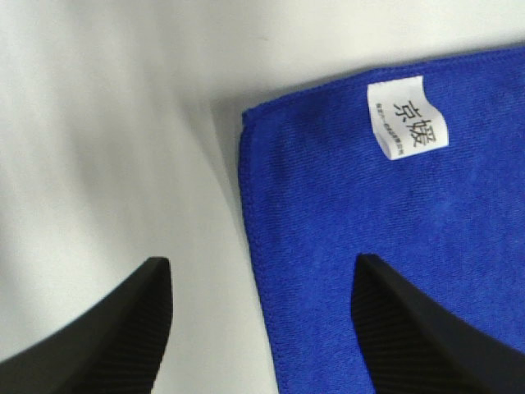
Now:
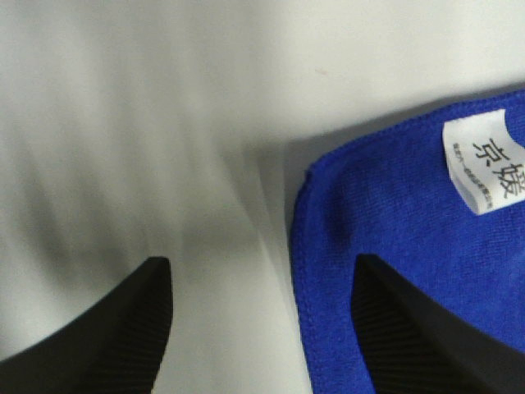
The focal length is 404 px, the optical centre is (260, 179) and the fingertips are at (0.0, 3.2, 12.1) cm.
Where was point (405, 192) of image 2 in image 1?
[337, 144]
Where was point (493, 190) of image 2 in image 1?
[404, 140]
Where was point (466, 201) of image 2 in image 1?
[383, 150]
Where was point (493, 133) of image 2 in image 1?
[412, 96]
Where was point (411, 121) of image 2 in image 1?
[338, 82]
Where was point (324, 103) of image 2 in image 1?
[266, 64]
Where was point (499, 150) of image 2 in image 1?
[415, 110]
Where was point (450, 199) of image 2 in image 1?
[377, 152]
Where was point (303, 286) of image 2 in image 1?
[252, 220]
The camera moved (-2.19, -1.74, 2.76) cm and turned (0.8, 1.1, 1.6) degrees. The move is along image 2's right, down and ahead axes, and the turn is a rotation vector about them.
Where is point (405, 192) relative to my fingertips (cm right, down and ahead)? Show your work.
In image 1: (337, 144)
Lens distortion: small
Corrected for the turn = (337, 144) rotated by (-0.8, -1.1, -1.6) degrees = (328, 148)
Disparity in x = 328 - 405 = -77 px
Pixels from centre = 328 - 260 = 68 px
Depth = (focal length · move right - pixels from centre · move ahead) / disparity = (404 · (-2.19) - 68 · 2.76) / (-77) = (-884.76 - 187.68) / (-77) = -1072.44 / (-77) = 13.9 cm
Right of the camera = (x - centre x) · depth / focal length = (405 - 260) · 13.9 / 404 = 5.0 cm
Down from the camera = (y - centre y) · depth / focal length = (192 - 179) · 13.9 / 404 = 0.4 cm
Offset = (right, down, depth) - fingertips = (5.0, 0.4, 13.9) - (0.0, 3.2, 12.1) = (5.0, -2.8, 1.8) cm
Between the fingers? no
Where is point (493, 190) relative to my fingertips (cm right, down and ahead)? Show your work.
In image 1: (404, 140)
Lens distortion: small
Corrected for the turn = (404, 140) rotated by (-0.8, -1.1, -1.6) degrees = (394, 142)
Disparity in x = 394 - 493 = -99 px
Pixels from centre = 394 - 260 = 134 px
Depth = (focal length · move right - pixels from centre · move ahead) / disparity = (404 · (-2.19) - 134 · 2.76) / (-99) = (-884.76 - 369.84) / (-99) = -1254.6 / (-99) = 12.7 cm
Right of the camera = (x - centre x) · depth / focal length = (493 - 260) · 12.7 / 404 = 7.3 cm
Down from the camera = (y - centre y) · depth / focal length = (190 - 179) · 12.7 / 404 = 0.3 cm
Offset = (right, down, depth) - fingertips = (7.3, 0.3, 12.7) - (0.0, 3.2, 12.1) = (7.3, -2.9, 0.6) cm
Between the fingers? no
